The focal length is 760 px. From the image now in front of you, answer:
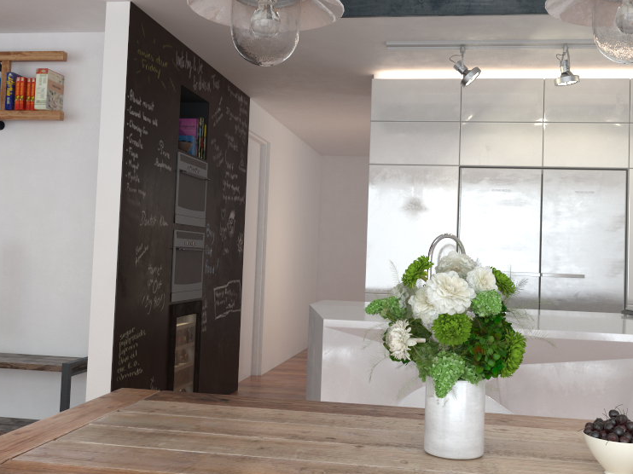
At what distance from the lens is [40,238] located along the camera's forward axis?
4.75 m

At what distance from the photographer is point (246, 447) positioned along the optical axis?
1660 mm

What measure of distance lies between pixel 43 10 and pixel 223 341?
2.84m

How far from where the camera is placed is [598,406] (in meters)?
3.30

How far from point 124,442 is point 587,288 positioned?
4.10 metres

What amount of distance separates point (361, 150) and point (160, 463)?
817 cm

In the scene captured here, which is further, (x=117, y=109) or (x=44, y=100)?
(x=44, y=100)

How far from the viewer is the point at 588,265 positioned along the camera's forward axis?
5.10 metres

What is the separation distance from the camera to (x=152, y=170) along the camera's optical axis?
4.48 m

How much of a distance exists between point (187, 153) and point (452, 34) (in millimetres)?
1885

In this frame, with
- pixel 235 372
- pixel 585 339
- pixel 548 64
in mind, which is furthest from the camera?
pixel 235 372

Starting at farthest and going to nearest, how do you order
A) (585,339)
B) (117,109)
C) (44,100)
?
(44,100) → (117,109) → (585,339)

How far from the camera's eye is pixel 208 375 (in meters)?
5.66

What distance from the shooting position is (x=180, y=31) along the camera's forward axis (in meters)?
4.63

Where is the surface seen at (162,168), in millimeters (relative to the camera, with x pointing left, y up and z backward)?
(941, 421, -4633)

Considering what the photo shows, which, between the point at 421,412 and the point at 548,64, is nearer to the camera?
the point at 421,412

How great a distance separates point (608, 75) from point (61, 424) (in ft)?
15.1

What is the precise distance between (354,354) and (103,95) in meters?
1.98

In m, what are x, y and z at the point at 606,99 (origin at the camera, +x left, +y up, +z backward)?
(-1.97, 0.94, -5.10)

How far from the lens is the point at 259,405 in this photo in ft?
6.99

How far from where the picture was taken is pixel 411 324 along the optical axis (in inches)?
65.4

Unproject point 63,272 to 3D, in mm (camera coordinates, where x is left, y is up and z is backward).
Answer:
(1562, -218, -4708)

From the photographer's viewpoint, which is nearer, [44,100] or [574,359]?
[574,359]
